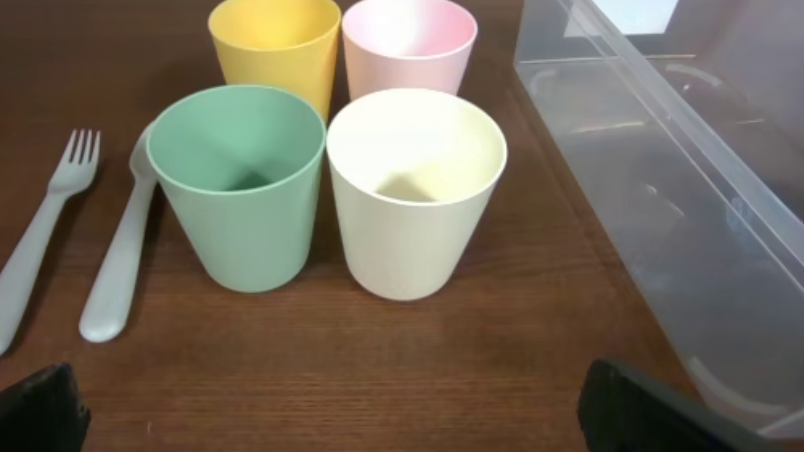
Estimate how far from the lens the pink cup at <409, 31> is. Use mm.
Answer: 331
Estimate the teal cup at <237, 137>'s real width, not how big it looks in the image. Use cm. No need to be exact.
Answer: 7
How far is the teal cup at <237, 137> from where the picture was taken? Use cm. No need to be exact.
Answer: 27
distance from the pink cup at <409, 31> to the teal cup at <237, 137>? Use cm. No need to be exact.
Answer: 14
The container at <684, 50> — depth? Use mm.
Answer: 419
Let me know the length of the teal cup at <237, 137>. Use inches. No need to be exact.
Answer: 4
